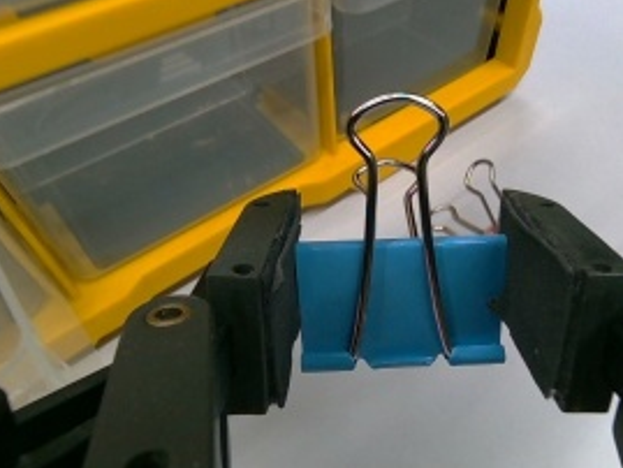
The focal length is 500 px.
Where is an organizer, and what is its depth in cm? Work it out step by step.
Position in the image: (133, 142)
Endpoints: (12, 196), (313, 88)
Size in the image = sqrt((313 - 12)**2 + (196 - 88)**2) = 320 px
Actual size ~ 11.1 cm
Depth = focal length * actual size / size in the image = 500 * 11.1 / 320 = 17.3 cm
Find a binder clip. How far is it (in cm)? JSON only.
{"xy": [401, 295], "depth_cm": 9.6}
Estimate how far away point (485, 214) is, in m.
0.24
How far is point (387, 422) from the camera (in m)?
0.18
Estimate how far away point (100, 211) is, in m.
0.17
